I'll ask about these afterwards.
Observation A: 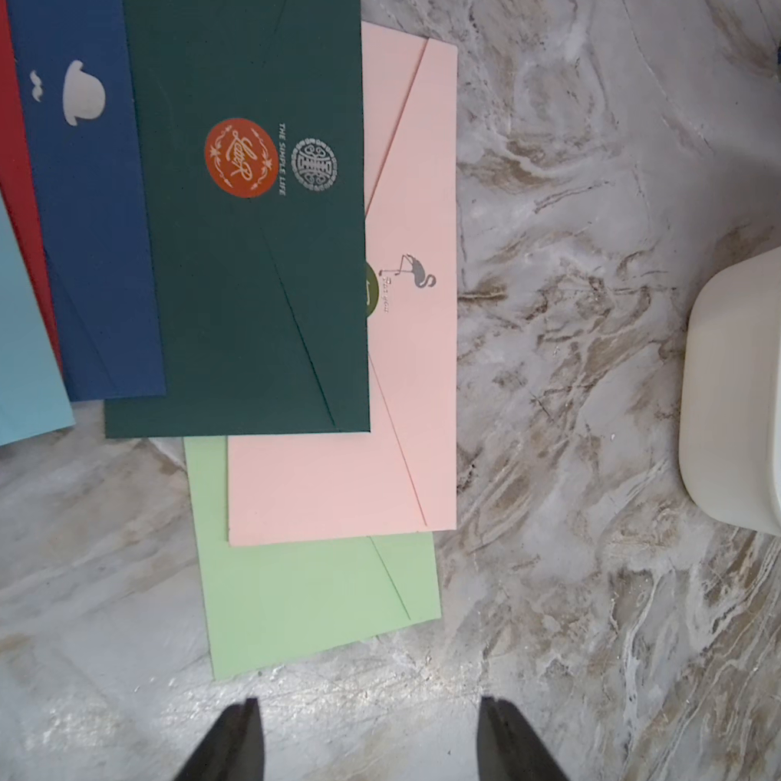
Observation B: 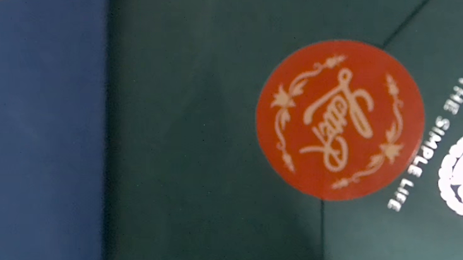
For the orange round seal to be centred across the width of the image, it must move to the left.
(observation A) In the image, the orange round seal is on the left.
